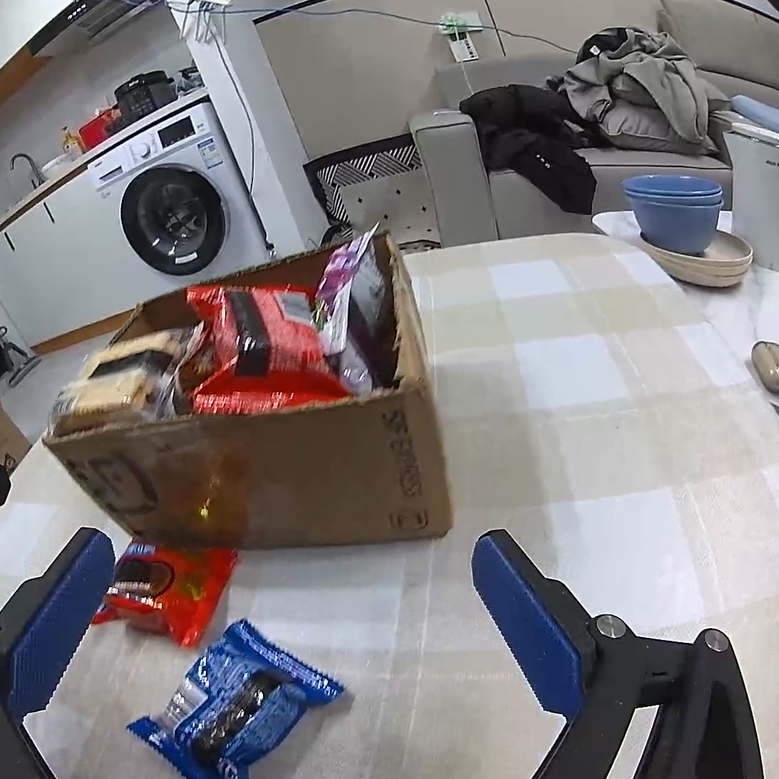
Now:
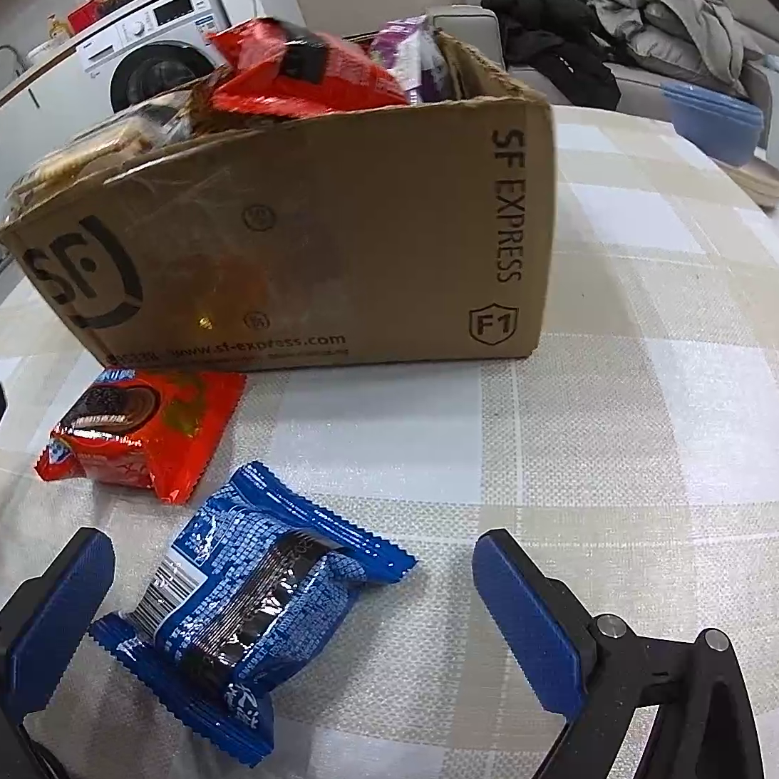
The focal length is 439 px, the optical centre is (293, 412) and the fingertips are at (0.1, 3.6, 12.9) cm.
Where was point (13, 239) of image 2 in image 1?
[57, 450]
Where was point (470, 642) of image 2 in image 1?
[380, 741]
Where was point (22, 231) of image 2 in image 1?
[65, 448]
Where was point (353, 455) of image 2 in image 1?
[308, 616]
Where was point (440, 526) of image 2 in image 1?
[363, 665]
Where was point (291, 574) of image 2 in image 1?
[259, 695]
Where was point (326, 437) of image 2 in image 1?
[290, 603]
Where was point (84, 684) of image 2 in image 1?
[126, 759]
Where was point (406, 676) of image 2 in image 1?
[337, 759]
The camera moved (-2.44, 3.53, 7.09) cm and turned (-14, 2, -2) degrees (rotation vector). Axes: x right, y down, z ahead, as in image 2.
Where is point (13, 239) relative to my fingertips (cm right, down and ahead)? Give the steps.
Match in image 1: (57, 450)
Lens distortion: too large to triangulate
Depth by eye ≈ 14.2 cm
Right of the camera ≈ -11.4 cm
Down from the camera ≈ -7.1 cm
From the fingertips = (right, down, depth) − fingertips = (-11.4, -7.1, 14.2) − (0.1, 3.6, 12.9) = (-11.5, -10.7, 1.3) cm
Is that point where the fingertips would close? no
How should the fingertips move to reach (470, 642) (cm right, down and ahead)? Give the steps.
Match in image 1: (380, 741)
Lens distortion: noticeable, but triangulation still works here
Without the rotation = (380, 741) rotated by (14, -2, 2) degrees = (346, 598)
Parallax in x = 346 − 470 = -124 px
Pixels from centre = 346 − 293 = 53 px
Depth = (focal length × move right − pixels from centre × move ahead) / parallax = (439 × (-2.44) − 53 × 7.09) / (-124) = (-1071.16 − 375.77) / (-124) = -1446.93 / (-124) = 11.7 cm
Right of the camera ≈ 5.6 cm
Down from the camera ≈ 7.3 cm
From the fingertips = (right, down, depth) − fingertips = (5.6, 7.3, 11.7) − (0.1, 3.6, 12.9) = (5.5, 3.7, -1.2) cm
Is that point where the fingertips would close? no
